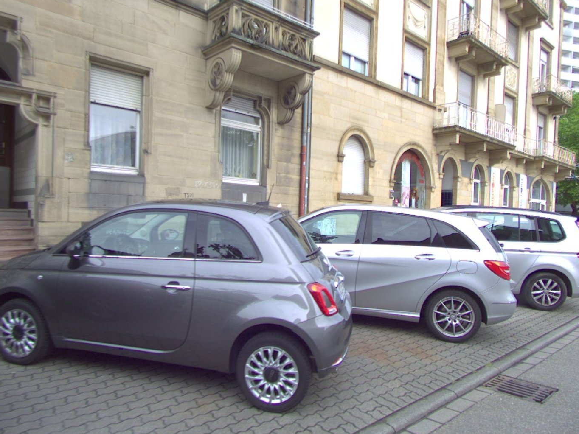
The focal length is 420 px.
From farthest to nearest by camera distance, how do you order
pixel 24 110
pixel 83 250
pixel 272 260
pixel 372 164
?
pixel 372 164
pixel 24 110
pixel 83 250
pixel 272 260

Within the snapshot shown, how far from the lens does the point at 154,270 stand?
3.26 metres

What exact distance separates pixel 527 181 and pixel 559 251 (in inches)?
748

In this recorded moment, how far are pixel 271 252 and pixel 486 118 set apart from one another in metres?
17.5

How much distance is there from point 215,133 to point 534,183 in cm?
2165

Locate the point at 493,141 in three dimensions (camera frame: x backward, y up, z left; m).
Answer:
(-19.22, 3.15, -8.84)

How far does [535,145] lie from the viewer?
23696 mm

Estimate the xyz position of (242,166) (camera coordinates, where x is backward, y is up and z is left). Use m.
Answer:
(-11.45, 1.32, 1.30)

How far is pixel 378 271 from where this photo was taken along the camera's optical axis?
5.34 metres

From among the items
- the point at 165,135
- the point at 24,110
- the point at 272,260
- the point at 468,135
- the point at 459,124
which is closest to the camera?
the point at 272,260

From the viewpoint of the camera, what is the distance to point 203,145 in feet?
31.5

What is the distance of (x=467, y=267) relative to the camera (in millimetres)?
5178

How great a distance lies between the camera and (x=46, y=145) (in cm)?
739

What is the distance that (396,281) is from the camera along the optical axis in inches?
208

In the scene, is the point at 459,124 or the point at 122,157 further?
the point at 459,124

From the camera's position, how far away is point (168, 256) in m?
3.32

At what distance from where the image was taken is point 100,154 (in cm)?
870

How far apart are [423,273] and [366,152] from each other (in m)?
9.43

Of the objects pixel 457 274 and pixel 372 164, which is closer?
pixel 457 274

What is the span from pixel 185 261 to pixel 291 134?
8.74 m

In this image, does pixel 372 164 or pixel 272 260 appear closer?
pixel 272 260

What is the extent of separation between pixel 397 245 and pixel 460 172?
14.7 metres

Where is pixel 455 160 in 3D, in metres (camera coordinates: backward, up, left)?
(-18.50, 2.31, -6.99)
